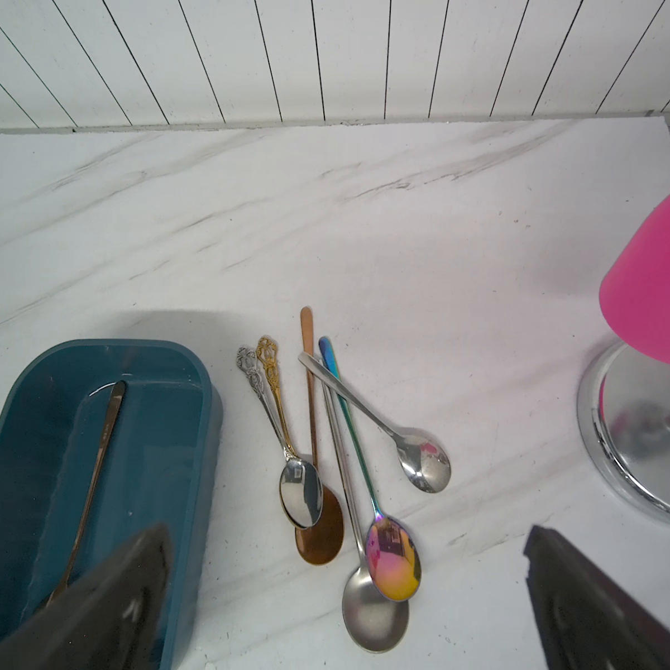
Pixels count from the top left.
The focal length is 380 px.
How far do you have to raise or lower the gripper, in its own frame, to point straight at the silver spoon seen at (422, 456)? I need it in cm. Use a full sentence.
In the tool frame, the vertical correction needed to align with the silver spoon seen at (422, 456) is 14.3cm down.
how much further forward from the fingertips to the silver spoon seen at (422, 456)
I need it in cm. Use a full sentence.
Measured along the approach axis, the fingertips are short of the silver spoon seen at (422, 456) by 18.2cm.
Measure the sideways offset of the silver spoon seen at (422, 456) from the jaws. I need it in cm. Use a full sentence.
For the fingers to line up with the silver spoon seen at (422, 456), the hand should shift 6.3cm right.
